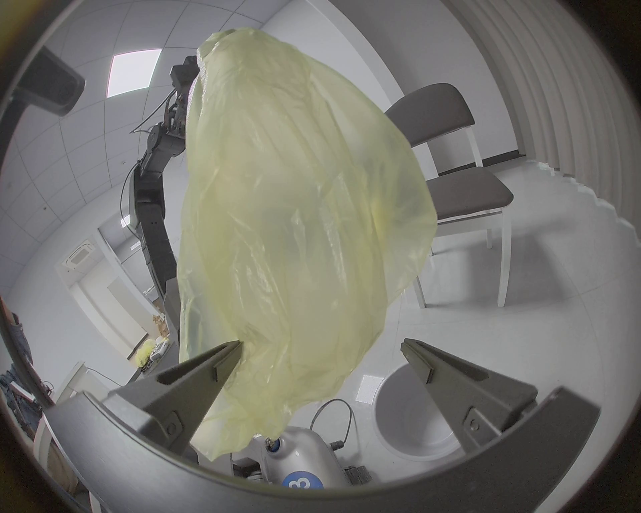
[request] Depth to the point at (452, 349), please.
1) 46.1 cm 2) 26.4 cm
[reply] 1
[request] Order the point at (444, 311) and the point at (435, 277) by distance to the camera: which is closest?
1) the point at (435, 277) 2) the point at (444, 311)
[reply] 2
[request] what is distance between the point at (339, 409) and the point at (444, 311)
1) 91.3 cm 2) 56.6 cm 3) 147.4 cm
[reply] 2
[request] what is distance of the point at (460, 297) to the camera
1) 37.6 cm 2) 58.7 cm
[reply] 2
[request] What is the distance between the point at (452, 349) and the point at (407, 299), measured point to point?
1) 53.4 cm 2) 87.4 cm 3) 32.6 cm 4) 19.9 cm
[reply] 3
